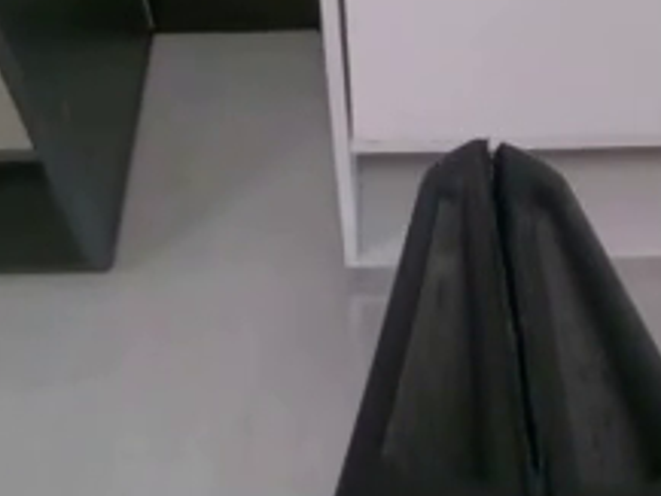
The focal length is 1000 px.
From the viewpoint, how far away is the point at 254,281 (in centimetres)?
62.7

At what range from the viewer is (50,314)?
2.039ft

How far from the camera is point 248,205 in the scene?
2.165 ft

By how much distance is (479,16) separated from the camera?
0.468 metres

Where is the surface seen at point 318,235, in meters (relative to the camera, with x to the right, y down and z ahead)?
(-0.007, -0.008, 0.644)

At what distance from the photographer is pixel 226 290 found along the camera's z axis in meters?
0.625

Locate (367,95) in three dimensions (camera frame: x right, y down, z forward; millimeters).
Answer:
(19, -78, 507)

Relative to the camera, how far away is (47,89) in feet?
1.750

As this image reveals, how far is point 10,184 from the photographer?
2.076ft

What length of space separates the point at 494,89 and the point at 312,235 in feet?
0.610

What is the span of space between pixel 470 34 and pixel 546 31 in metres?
0.037

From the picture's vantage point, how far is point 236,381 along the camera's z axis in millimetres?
591

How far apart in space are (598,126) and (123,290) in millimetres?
304

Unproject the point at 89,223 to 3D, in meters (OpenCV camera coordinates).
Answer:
(-0.139, -0.015, 0.595)

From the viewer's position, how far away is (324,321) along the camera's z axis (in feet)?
2.000
